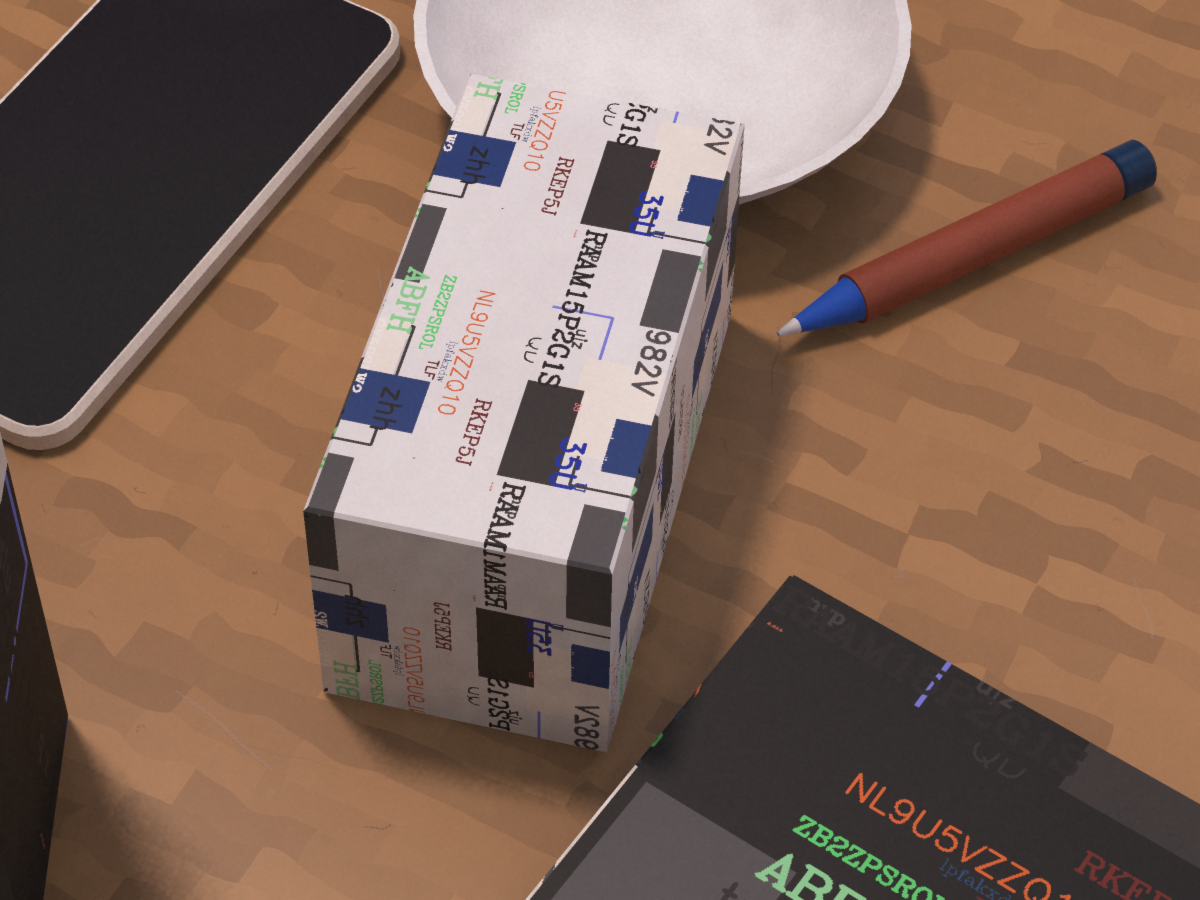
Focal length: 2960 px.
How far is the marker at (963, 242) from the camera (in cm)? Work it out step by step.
Real span ~ 1.3 cm
Endpoints: (954, 222), (976, 269)
Span in pixels = sqrt((976 - 954)**2 + (269 - 222)**2) = 52 px
Distance = focal length * real span / span in pixels = 2960 * 1.3 / 52 = 74.0 cm
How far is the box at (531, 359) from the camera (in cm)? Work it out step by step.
Real span ~ 14.2 cm
Endpoints: (432, 714), (605, 99)
Span in pixels = sqrt((605 - 432)**2 + (714 - 99)**2) = 639 px
Distance = focal length * real span / span in pixels = 2960 * 14.2 / 639 = 65.8 cm
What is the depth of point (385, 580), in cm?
60.3
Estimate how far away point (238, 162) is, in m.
0.728
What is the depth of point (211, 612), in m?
0.656
